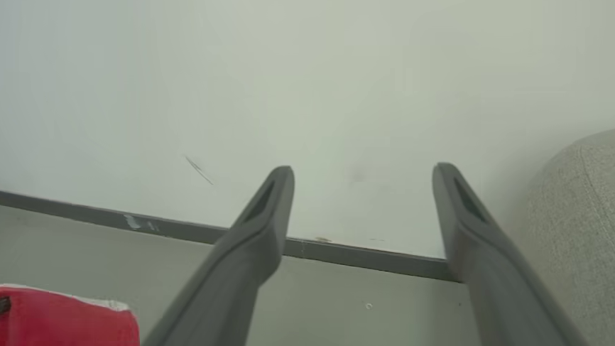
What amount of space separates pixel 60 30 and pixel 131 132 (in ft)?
0.54

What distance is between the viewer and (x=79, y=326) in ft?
0.93

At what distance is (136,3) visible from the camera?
425 millimetres

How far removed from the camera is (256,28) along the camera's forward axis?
0.39 meters

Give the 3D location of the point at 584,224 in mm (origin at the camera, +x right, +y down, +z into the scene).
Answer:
(179, 33, 206)

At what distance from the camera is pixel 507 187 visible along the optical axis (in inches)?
15.81

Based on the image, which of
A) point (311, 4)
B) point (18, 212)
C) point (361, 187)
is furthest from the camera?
point (18, 212)

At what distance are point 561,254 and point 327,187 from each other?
0.33 m

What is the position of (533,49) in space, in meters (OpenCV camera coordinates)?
(0.212, -0.116, 0.302)

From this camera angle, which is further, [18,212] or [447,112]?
[18,212]

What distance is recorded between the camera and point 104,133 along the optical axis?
0.60 metres

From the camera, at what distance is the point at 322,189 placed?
1.676 ft

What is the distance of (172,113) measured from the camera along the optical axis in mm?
518

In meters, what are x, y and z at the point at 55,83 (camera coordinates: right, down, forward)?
(-0.384, -0.137, 0.561)

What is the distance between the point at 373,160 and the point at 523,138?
177mm

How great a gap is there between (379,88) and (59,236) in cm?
71.2

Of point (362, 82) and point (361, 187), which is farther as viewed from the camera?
point (361, 187)

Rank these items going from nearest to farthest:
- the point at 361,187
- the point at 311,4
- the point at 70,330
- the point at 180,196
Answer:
the point at 70,330, the point at 311,4, the point at 361,187, the point at 180,196

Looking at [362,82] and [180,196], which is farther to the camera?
[180,196]

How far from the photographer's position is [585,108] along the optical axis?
12.40 inches

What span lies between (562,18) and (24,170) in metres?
0.94

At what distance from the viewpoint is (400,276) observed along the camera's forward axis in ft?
1.84

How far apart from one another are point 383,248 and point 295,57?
1.053 ft
